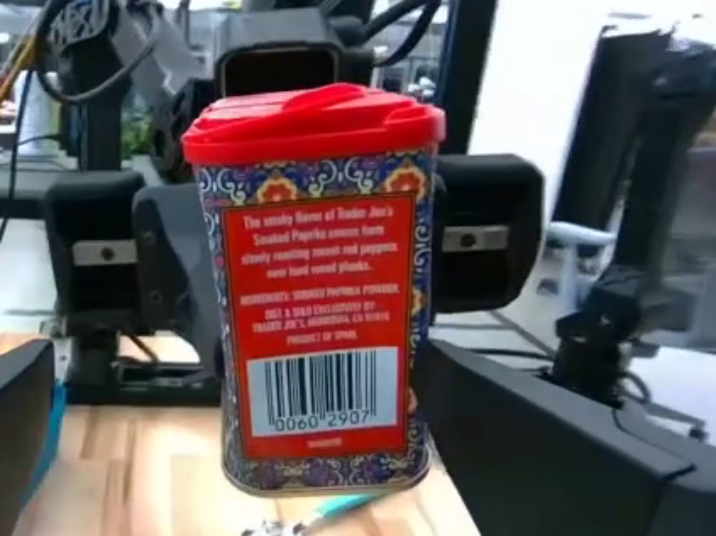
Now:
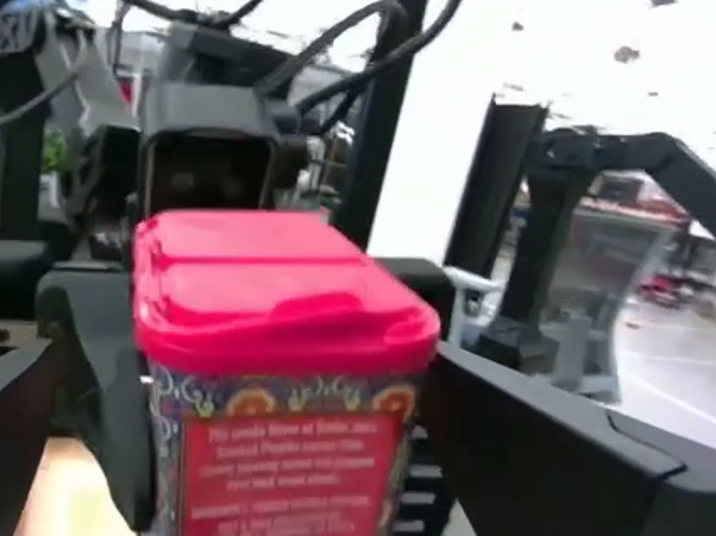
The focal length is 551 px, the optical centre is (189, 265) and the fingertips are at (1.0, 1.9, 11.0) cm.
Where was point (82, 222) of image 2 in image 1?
[173, 177]
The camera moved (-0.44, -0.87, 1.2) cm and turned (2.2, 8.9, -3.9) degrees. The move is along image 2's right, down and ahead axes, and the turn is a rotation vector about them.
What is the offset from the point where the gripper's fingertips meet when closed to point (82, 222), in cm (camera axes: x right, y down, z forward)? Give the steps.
Match in image 1: (173, 177)
Lens distortion: too large to triangulate
Estimated depth ≈ 31.8 cm
Right of the camera = (x − centre x) × depth ÷ focal length = (82 − 189) × 31.8 ÷ 551 = -6.2 cm
Down from the camera = (y − centre y) × depth ÷ focal length = (222 − 265) × 31.8 ÷ 551 = -2.5 cm
Offset = (right, down, depth) − fingertips = (-6.2, -2.5, 31.8) − (1.0, 1.9, 11.0) = (-7.2, -4.4, 20.8) cm
Is that point where the fingertips would close? no
